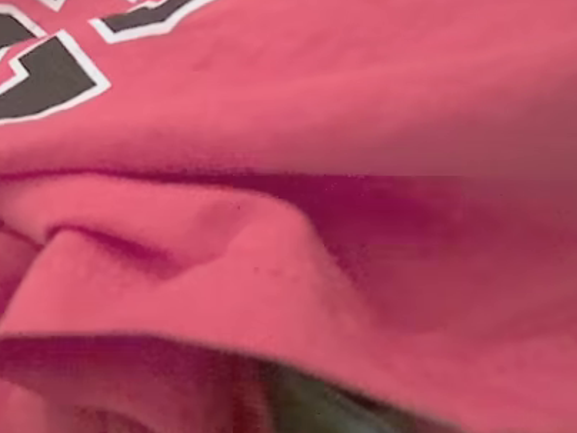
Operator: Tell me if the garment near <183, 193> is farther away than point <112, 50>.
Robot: No.
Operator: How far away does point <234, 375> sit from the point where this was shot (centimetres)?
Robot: 10.0 centimetres.
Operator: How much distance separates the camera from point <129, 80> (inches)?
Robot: 5.6 inches.
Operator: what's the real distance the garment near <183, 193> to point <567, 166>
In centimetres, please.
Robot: 4.8 centimetres.
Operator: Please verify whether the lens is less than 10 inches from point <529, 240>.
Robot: Yes.
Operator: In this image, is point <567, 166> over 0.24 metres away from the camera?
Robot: No.
